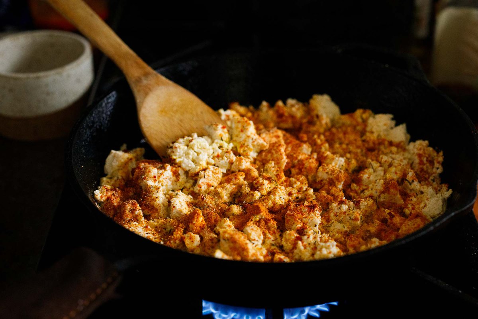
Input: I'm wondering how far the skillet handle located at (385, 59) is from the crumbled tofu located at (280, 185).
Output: About 19.7 cm
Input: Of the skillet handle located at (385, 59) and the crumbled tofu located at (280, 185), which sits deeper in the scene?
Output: The skillet handle
